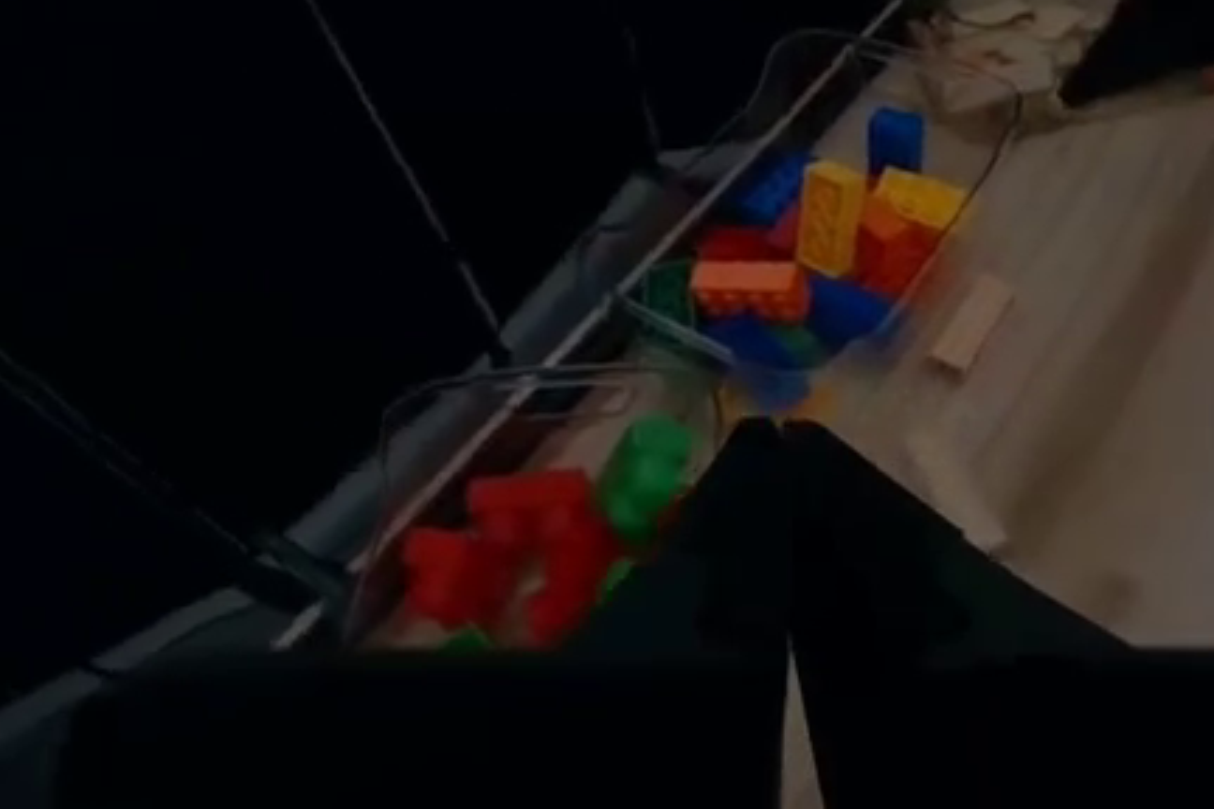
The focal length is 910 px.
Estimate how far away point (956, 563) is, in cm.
7.0
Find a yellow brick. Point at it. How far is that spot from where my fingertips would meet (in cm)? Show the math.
Where the fingertips would meet: at (788, 472), depth ≈ 11.0 cm
Yellow brick: at (830, 181), depth ≈ 53.7 cm
Ahead = object depth - fingertip depth = 53.7 - 11.0 = 42.7 cm
Right of the fingertips ≈ 6.4 cm
Down from the fingertips ≈ -9.7 cm
Distance = √(ahead² + right² + down²) = √(42.7² + 6.4² + (-9.7)²) = 44.3 cm
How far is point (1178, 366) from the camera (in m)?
0.529
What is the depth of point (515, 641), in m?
0.466
